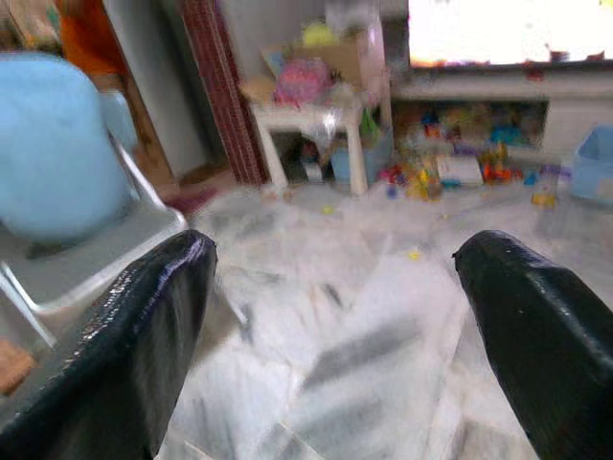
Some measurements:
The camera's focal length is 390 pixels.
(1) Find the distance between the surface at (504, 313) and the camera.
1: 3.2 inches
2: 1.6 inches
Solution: 1
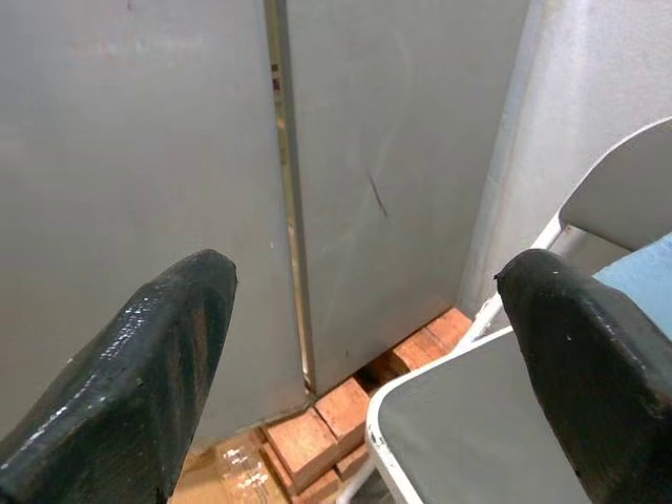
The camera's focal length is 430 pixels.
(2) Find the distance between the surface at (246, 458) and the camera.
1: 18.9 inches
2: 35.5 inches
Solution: 2
